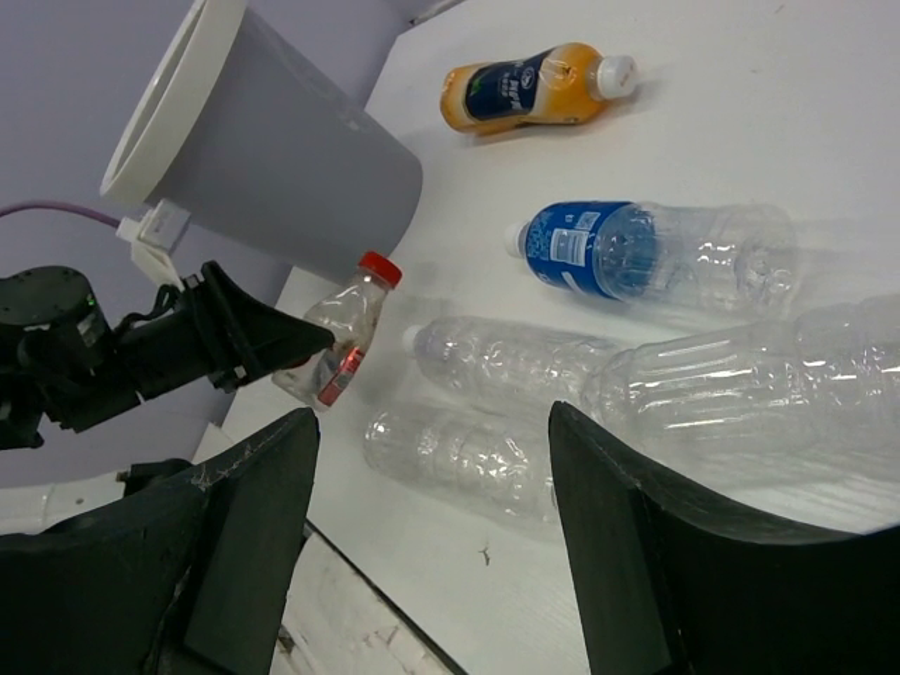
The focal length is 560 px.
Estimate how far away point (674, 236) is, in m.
0.344
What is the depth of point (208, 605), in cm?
8.3
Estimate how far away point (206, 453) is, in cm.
82.9
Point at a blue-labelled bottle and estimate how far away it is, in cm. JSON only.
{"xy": [726, 259], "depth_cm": 33.2}
